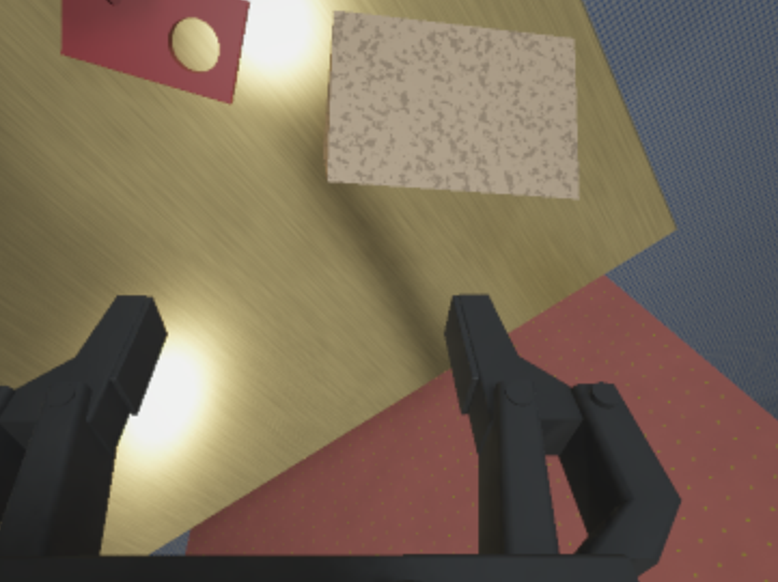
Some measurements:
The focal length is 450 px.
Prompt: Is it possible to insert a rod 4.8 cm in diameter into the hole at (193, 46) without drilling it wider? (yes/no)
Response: No

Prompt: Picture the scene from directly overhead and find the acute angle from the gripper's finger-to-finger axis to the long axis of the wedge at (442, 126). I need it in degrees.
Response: 6

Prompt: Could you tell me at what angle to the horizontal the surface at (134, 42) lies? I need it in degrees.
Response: 0

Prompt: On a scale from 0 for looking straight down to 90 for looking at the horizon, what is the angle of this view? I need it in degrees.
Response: 33

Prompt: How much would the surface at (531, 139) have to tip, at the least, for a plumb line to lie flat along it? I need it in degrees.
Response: 54

